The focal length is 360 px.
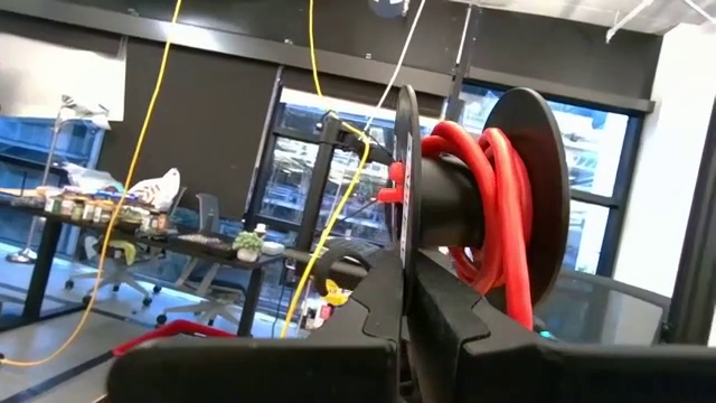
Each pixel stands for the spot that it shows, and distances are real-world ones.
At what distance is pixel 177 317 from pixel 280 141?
1755 millimetres

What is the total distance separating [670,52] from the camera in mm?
3058

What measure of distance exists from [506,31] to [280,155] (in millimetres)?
2395

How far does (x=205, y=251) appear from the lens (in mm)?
1793

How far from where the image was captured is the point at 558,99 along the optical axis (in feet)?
10.861

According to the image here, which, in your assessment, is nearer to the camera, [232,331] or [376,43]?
[232,331]

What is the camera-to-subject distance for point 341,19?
11.110 ft

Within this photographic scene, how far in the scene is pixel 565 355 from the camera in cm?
3.4

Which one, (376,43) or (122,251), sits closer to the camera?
(122,251)

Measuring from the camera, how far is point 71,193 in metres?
1.973

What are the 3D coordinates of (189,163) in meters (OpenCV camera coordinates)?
(-1.623, -0.389, 3.407)

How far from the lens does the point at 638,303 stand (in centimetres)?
110.2

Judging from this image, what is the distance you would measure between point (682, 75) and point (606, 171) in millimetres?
907

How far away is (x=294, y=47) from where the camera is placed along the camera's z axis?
3.386 metres

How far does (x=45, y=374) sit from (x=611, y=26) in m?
4.739

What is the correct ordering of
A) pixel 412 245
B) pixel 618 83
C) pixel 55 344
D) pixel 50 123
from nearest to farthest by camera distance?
1. pixel 412 245
2. pixel 55 344
3. pixel 618 83
4. pixel 50 123

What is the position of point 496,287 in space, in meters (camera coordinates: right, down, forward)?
(0.041, 0.025, 0.110)

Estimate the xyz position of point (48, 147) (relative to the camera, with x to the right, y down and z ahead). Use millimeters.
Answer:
(-3054, -565, 3495)

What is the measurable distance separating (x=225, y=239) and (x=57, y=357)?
1.142 m

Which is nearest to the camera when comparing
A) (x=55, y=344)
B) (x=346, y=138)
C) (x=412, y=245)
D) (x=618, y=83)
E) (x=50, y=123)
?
(x=412, y=245)

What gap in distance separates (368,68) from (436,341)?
3.545 metres

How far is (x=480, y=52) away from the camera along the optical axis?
3325 millimetres

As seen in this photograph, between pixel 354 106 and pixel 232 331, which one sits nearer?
pixel 232 331
